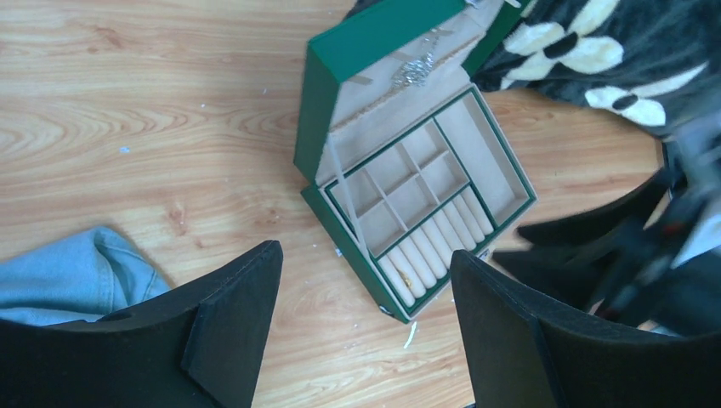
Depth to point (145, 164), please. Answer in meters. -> 0.347 m
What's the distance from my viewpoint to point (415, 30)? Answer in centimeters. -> 20.8 cm
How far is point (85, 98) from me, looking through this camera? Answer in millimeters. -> 332 mm
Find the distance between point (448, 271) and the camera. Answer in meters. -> 0.402 m
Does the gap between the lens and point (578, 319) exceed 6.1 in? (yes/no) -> no
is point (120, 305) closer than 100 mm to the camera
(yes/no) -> no
